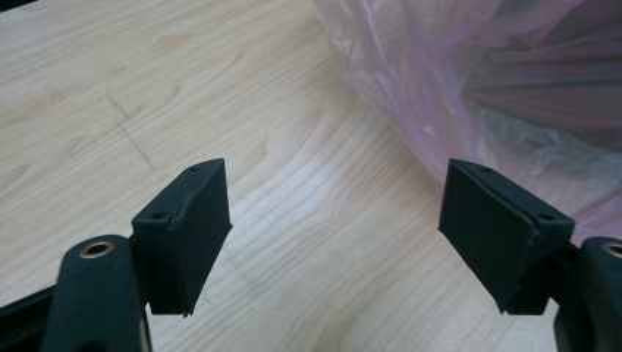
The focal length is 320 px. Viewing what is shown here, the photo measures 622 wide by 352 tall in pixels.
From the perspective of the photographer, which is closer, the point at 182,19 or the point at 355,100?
the point at 355,100

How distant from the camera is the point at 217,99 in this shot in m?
0.248

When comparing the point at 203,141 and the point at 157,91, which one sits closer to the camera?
the point at 203,141

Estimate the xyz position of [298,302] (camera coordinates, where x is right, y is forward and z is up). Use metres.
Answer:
(-0.006, 0.160, -0.064)

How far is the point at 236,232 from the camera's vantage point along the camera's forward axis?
0.183 metres

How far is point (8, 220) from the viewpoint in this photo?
19.1 cm

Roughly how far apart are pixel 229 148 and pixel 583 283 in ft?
0.640

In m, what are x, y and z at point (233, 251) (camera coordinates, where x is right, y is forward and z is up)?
(-0.043, 0.176, -0.042)

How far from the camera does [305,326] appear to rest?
154 millimetres

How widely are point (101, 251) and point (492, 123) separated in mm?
207

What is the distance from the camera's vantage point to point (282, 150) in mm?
217

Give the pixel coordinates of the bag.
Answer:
(470, 88)

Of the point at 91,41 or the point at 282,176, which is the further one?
the point at 91,41

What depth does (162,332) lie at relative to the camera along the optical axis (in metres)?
0.154

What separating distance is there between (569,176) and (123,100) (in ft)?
1.034

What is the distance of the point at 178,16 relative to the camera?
0.321 metres

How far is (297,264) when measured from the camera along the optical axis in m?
0.171

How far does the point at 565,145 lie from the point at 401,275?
4.95 inches
